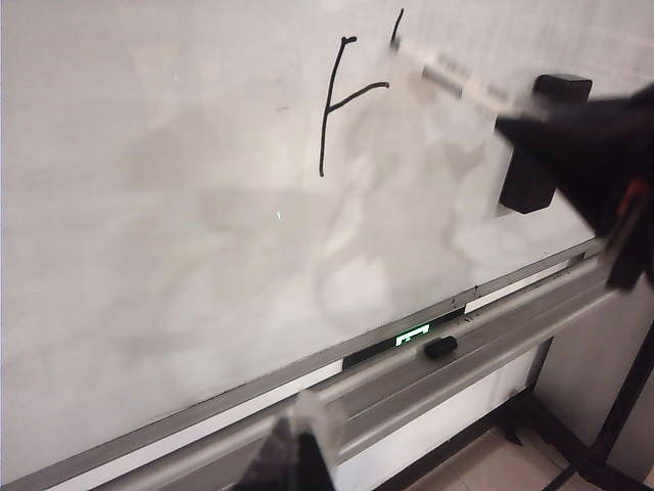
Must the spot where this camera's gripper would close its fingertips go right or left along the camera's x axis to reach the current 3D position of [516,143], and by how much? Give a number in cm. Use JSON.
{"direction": "right", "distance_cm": 11.0}

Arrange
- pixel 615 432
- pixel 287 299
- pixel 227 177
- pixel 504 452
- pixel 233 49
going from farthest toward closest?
1. pixel 504 452
2. pixel 615 432
3. pixel 287 299
4. pixel 227 177
5. pixel 233 49

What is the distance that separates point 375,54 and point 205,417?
0.276 m

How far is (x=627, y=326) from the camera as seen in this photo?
128.0 cm

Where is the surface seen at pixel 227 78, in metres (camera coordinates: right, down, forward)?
(-0.055, -0.086, 0.238)

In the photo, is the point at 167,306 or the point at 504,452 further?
the point at 504,452

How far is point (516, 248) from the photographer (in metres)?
0.532

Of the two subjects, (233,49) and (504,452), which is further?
(504,452)

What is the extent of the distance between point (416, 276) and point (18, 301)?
1.011 feet

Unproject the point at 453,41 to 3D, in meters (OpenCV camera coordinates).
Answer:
(0.081, -0.142, 0.322)

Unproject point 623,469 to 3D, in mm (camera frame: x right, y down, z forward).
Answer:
(840, 648, 1351)

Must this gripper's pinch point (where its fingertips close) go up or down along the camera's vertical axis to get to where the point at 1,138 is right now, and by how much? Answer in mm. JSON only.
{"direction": "up", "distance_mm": 83}

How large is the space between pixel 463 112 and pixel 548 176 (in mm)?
131

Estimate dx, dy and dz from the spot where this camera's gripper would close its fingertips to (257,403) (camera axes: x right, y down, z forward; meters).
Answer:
(-0.054, 0.088, 0.278)

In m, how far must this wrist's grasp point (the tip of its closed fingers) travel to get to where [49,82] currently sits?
0.182

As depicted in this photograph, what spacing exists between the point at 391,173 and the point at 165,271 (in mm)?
175

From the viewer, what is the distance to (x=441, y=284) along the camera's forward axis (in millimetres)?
469

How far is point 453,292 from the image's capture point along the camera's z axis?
19.25 inches

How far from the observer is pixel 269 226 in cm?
29.9

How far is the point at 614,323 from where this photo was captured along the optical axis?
1.317 meters

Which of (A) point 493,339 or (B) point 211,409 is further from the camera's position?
(A) point 493,339

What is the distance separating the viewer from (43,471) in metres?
0.280

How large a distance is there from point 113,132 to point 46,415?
16.9cm

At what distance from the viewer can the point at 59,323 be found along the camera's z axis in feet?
0.804

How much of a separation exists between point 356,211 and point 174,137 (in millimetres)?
147

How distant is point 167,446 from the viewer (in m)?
0.332

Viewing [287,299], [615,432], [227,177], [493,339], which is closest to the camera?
[227,177]
